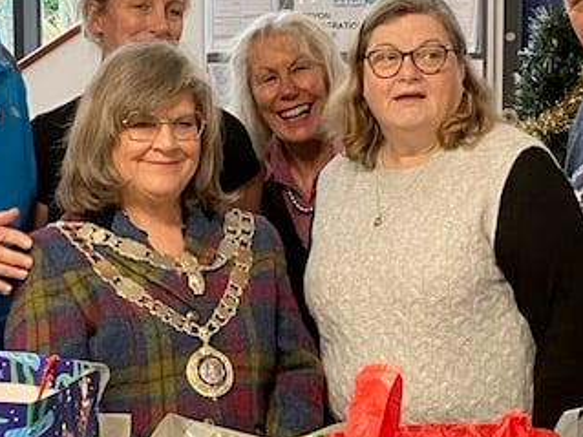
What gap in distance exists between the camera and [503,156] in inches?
66.4

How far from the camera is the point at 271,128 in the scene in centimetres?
231

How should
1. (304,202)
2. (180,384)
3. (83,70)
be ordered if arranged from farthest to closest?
(83,70) > (304,202) > (180,384)

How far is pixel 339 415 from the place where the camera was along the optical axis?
5.62ft

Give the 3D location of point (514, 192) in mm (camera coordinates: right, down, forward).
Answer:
(269, -31, 1655)

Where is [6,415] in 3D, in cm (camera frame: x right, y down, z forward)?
(-23, 16, 110)

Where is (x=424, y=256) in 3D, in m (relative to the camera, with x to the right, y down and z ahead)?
(0.16, 0.05, 1.65)

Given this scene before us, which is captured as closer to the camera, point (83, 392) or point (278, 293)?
point (83, 392)

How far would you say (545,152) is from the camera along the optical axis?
170 cm

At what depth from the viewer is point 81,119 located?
1710 mm

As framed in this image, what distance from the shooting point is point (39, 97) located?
12.7 ft

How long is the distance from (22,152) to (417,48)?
0.65 m

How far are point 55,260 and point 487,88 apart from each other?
0.59m

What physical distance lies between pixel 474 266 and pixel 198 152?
0.37m

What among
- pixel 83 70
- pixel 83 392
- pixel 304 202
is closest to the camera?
pixel 83 392

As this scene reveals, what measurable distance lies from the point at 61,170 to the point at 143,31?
1.38 ft

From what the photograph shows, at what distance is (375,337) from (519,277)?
19 cm

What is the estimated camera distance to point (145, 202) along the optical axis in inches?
66.5

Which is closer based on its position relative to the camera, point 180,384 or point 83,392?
point 83,392

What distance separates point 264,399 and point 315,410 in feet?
0.22

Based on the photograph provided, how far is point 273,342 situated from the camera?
169cm

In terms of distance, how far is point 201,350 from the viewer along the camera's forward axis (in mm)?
1607

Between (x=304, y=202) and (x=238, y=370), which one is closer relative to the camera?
(x=238, y=370)
